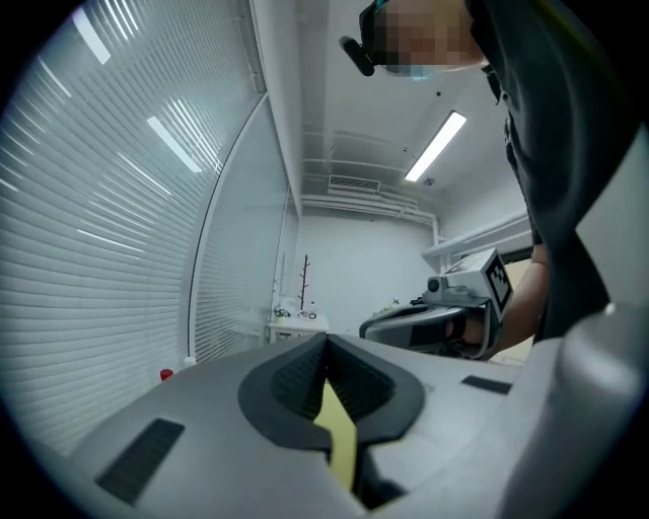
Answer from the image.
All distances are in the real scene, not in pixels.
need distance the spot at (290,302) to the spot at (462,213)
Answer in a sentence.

The segment joining the spot at (290,302) and the spot at (462,213) has a length of 11.7 feet.

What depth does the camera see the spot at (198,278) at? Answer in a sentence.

As far as I can tell, the spot at (198,278) is 1.7 feet from the camera.

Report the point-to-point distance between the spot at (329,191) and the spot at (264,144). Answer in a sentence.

A straight line from the spot at (329,191) to the spot at (264,144) would be 6.2 feet long.

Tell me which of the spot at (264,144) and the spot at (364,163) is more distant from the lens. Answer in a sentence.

Between the spot at (264,144) and the spot at (364,163), the one lying at greater depth is the spot at (364,163).

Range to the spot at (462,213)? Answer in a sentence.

The spot at (462,213) lies at roughly 7.7 feet from the camera.

